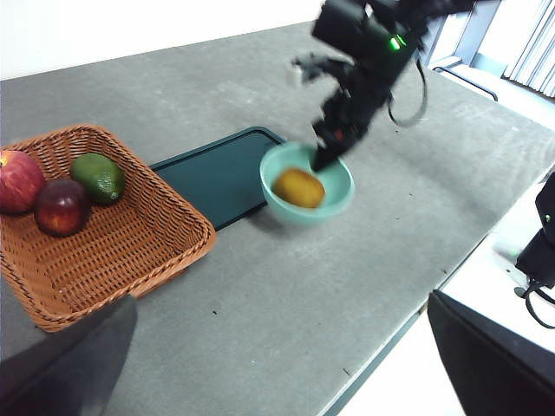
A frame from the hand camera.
<question>Tell me whether the dark red-purple fruit near (60, 206) is left or right of the end effector.</question>
<answer>Left.</answer>
<question>Sideways, where's the green fruit near (99, 177) compared to the fingertips?</question>
<answer>23.2 centimetres to the left.</answer>
<question>if the hand moves 20 centimetres straight ahead, does it still fall short of the green fruit near (99, 177)</question>
<answer>Yes.</answer>
